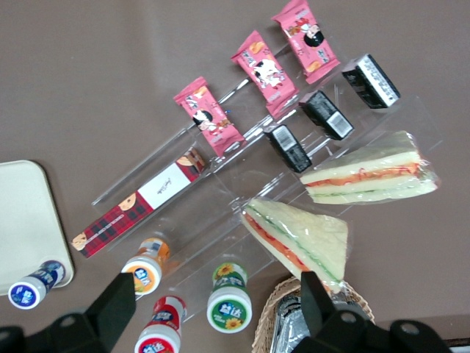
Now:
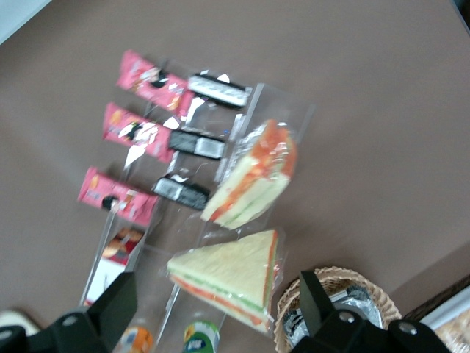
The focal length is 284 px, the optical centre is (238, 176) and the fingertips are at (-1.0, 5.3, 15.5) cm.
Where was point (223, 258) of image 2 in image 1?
[307, 223]
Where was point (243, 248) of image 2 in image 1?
[324, 224]
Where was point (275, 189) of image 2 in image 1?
[413, 191]
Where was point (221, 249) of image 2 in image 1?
[303, 214]
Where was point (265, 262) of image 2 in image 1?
[345, 245]
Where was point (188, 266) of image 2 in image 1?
[275, 213]
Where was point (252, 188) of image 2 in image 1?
[389, 180]
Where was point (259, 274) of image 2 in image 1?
[341, 252]
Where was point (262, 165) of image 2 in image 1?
[419, 166]
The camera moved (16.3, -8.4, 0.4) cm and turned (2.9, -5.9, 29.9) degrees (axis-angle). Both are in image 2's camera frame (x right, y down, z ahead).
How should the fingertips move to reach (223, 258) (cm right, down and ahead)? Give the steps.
Same point in image 1: (307, 223)
Lens distortion: small
With the camera's turn undone = (307, 223) rotated by (-2.9, 5.9, -29.9) degrees = (357, 189)
Parallax in x = 357 − 223 = 134 px
Pixels from centre = 357 − 238 = 119 px
Depth = (focal length × move right − pixels from centre × move ahead) / parallax = (284 × 16.3 − 119 × 0.4) / 134 = (4629.2 − 47.6) / 134 = 4581.6 / 134 = 34.2 cm
Right of the camera = (x − centre x) × depth / focal length = (223 − 238) × 34.2 / 284 = -1.8 cm
Down from the camera = (y − centre y) × depth / focal length = (258 − 176) × 34.2 / 284 = 9.9 cm
Offset = (right, down, depth) − fingertips = (-1.8, 9.9, 34.2) − (-1.0, 5.3, 15.5) = (-0.8, 4.6, 18.7) cm
Between the fingers? no
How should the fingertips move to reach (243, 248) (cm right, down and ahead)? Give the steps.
Same point in image 1: (324, 224)
Lens distortion: small
With the camera's turn undone = (324, 224) rotated by (-2.9, 5.9, -29.9) degrees = (373, 181)
Parallax in x = 373 − 243 = 130 px
Pixels from centre = 373 − 238 = 135 px
Depth = (focal length × move right − pixels from centre × move ahead) / parallax = (284 × 16.3 − 135 × 0.4) / 130 = (4629.2 − 54) / 130 = 4575.2 / 130 = 35.2 cm
Right of the camera = (x − centre x) × depth / focal length = (243 − 238) × 35.2 / 284 = 0.6 cm
Down from the camera = (y − centre y) × depth / focal length = (248 − 176) × 35.2 / 284 = 8.9 cm
Offset = (right, down, depth) − fingertips = (0.6, 8.9, 35.2) − (-1.0, 5.3, 15.5) = (1.6, 3.6, 19.7) cm
Between the fingers? no
